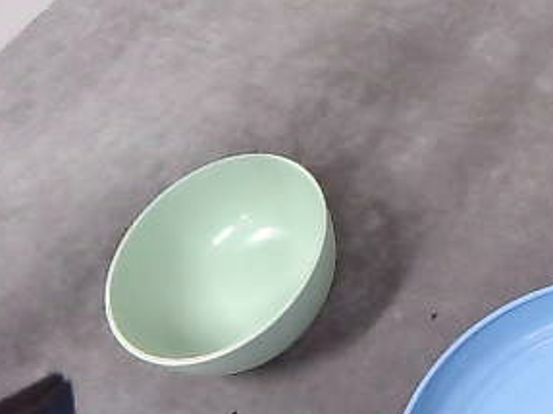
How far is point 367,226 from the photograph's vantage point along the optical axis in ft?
1.716

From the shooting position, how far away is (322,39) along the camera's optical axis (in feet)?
2.152

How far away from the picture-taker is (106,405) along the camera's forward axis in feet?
1.750

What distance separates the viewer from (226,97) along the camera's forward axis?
0.667m

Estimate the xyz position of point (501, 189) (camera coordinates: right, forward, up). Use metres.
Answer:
(0.130, 0.491, 0.010)

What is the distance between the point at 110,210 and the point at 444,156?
251 mm

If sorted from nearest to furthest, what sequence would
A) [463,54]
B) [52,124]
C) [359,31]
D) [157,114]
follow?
[463,54] < [359,31] < [157,114] < [52,124]

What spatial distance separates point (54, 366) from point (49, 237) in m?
0.116

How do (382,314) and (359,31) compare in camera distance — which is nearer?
(382,314)

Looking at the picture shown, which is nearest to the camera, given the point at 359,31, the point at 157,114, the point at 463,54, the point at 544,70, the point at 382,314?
the point at 382,314

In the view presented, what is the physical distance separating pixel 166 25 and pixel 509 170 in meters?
0.375

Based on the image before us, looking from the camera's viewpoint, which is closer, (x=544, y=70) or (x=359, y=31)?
(x=544, y=70)

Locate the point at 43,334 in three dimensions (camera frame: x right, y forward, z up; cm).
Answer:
(-15.0, 59.6, -8.3)

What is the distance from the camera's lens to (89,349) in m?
0.568

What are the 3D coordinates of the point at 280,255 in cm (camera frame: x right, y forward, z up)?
(0.2, 53.8, -3.0)

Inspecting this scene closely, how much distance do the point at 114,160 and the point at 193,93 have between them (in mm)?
79

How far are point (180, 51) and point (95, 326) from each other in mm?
257

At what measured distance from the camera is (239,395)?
19.32 inches

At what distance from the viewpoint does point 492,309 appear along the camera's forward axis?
448 mm

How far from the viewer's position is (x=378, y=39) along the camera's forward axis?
0.627m

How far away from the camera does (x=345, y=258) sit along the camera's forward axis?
515 mm

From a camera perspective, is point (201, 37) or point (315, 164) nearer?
point (315, 164)

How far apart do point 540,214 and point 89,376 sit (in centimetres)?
28.9
